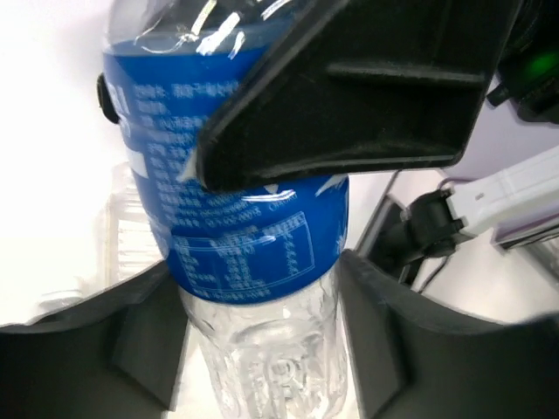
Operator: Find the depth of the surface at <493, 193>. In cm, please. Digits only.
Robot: 41.9
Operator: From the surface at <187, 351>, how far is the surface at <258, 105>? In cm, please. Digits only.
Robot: 34.7
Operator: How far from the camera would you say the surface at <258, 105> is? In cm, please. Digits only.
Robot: 6.9
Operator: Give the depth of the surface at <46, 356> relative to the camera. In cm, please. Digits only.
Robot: 6.9
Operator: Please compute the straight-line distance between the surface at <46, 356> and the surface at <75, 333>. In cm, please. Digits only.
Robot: 0.9
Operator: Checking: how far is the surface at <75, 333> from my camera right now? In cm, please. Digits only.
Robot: 7.8
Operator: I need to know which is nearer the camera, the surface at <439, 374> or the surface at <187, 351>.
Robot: surface at <439, 374>
